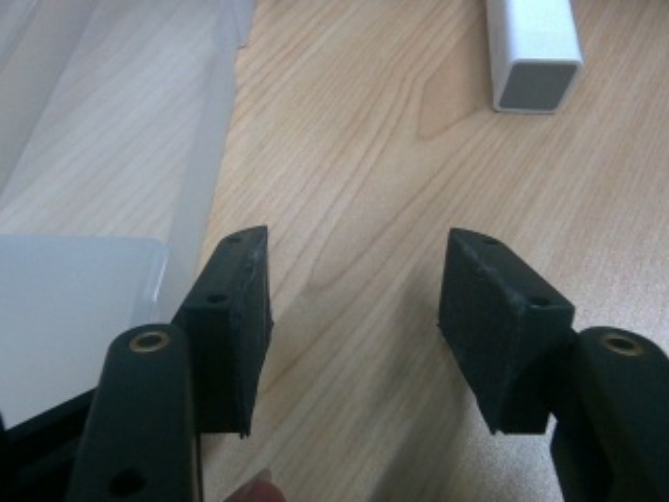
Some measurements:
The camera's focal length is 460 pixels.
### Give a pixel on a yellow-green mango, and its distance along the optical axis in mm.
I don't see the yellow-green mango anywhere in the frame.

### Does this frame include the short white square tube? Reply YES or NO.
YES.

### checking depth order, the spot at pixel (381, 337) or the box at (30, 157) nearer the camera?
The spot at pixel (381, 337).

